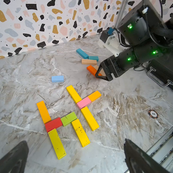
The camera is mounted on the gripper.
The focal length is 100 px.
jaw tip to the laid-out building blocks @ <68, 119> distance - 28.6 cm
